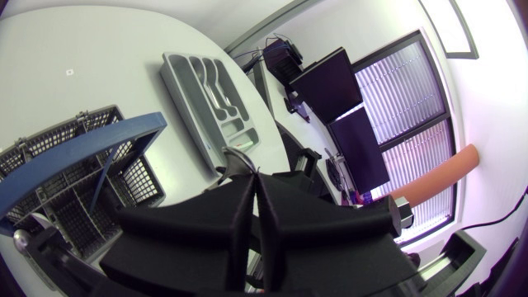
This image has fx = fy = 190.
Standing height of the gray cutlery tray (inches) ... 2
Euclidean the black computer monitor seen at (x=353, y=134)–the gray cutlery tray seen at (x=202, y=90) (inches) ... 62
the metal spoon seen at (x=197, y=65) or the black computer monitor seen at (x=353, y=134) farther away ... black computer monitor
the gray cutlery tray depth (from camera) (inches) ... 20
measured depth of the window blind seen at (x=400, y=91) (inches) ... 72
